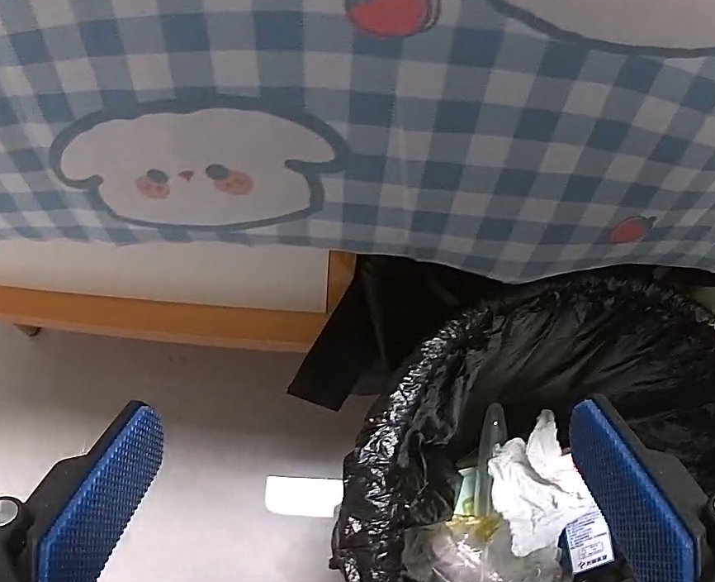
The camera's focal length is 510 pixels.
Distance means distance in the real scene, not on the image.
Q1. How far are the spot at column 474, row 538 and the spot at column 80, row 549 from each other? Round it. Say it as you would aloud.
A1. thirty-three centimetres

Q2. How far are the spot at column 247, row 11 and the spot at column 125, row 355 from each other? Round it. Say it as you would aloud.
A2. forty-six centimetres

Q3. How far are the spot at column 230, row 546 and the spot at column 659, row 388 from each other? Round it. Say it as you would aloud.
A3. thirty-nine centimetres

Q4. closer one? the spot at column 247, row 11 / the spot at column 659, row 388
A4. the spot at column 247, row 11

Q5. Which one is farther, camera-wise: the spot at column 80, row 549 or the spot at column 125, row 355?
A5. the spot at column 125, row 355

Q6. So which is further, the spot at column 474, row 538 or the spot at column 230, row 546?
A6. the spot at column 230, row 546

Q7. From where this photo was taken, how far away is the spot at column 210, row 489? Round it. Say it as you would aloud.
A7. forty-five centimetres

